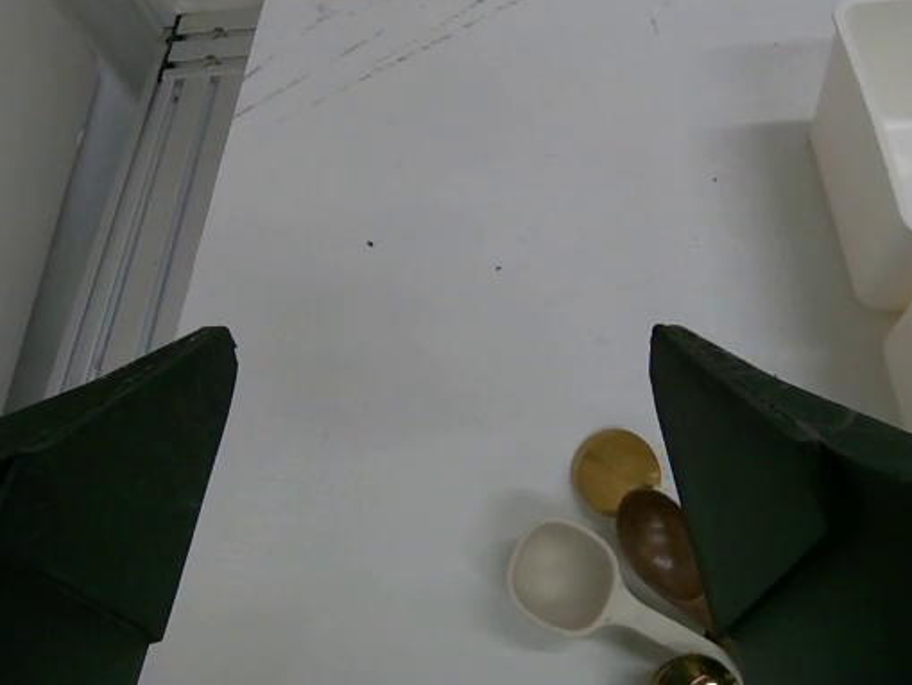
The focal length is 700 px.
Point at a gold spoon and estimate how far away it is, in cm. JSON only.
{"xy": [615, 461], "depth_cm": 34.5}
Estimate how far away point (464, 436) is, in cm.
36.5
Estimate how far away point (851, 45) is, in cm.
33.3
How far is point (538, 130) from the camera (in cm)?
45.2
